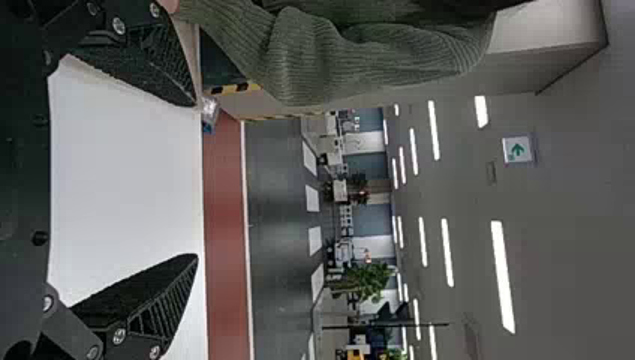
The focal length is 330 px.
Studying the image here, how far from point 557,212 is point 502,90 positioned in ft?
3.614

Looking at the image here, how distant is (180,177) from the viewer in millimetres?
503

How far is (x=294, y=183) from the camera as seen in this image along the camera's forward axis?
5.689 meters

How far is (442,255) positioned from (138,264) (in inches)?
288.76

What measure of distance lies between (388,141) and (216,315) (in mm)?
7959

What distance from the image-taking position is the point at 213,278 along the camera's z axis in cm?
239.1

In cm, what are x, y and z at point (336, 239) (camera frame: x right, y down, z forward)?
(41.5, 181.7, 977.7)

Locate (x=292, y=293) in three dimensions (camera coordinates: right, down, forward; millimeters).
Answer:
(-444, 1718, 4873)

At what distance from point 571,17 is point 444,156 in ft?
13.527

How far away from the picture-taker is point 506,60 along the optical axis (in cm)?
218.8

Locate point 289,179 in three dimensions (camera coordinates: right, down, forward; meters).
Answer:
(-0.534, 0.010, 5.344)

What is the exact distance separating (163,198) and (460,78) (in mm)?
2481

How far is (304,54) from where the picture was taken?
54.3 centimetres

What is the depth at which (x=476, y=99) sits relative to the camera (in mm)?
4131

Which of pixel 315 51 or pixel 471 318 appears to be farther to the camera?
pixel 471 318

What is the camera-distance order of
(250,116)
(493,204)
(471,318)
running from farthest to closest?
(471,318) → (493,204) → (250,116)

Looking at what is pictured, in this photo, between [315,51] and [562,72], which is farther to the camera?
[562,72]

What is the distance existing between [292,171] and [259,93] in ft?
10.770

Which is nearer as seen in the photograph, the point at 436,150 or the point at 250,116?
the point at 250,116

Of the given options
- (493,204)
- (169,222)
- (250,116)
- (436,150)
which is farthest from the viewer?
(436,150)

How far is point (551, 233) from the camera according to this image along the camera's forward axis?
2.759 m

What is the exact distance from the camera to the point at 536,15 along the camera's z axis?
2070 mm

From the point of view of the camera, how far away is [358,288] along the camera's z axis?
8647mm
